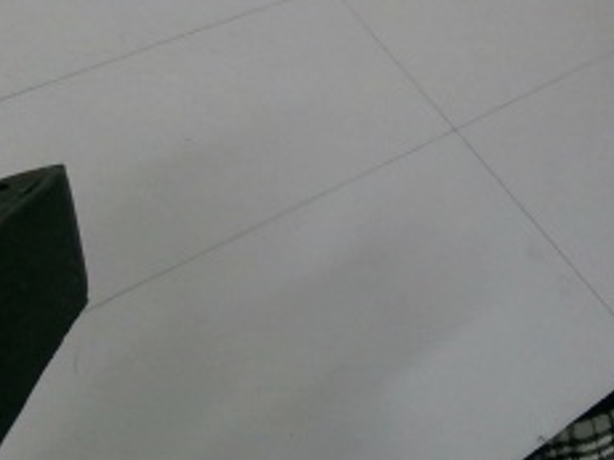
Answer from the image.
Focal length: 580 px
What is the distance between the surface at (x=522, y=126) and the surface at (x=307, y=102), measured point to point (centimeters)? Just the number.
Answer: 8.7
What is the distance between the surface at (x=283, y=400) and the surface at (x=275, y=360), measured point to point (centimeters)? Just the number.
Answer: 1.2
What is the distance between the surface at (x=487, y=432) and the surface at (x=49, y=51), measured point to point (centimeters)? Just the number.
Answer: 21.0
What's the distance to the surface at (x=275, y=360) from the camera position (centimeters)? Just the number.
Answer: 17.5
